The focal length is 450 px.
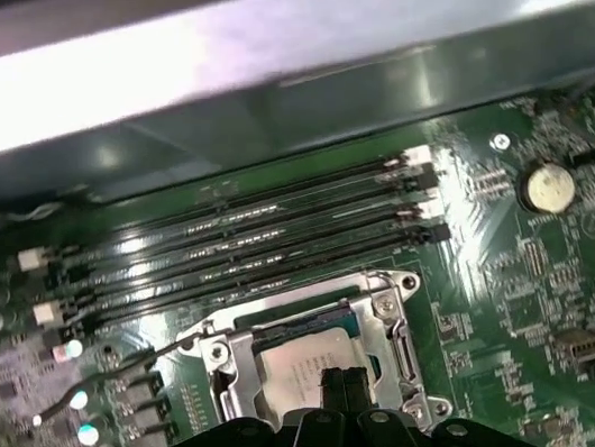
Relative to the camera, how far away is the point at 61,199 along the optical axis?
164mm

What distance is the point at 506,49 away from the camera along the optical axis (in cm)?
9.2

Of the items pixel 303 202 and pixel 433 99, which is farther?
pixel 303 202

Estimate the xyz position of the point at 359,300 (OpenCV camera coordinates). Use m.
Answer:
(0.025, 0.031, 0.179)

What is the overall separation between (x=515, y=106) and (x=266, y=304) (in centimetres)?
13.4

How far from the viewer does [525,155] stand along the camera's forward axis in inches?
7.22

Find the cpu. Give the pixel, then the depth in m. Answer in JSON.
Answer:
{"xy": [293, 367], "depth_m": 0.178}

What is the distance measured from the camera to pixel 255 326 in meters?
0.177

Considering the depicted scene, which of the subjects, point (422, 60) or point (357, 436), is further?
point (357, 436)

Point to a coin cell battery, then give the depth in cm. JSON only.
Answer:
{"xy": [548, 185], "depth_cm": 17.8}

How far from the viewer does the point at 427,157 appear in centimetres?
16.7

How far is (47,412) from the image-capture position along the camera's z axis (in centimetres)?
18.7

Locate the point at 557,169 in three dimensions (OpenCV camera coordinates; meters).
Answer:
(0.107, -0.022, 0.177)

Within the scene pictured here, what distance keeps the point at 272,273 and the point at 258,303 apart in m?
0.014

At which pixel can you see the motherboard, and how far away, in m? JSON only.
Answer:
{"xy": [521, 274], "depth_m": 0.186}

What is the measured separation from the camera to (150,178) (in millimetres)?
173

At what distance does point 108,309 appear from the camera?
0.601 feet

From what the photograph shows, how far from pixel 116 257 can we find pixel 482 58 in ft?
0.498

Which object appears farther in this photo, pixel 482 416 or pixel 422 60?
pixel 482 416

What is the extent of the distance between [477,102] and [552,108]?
0.115 ft
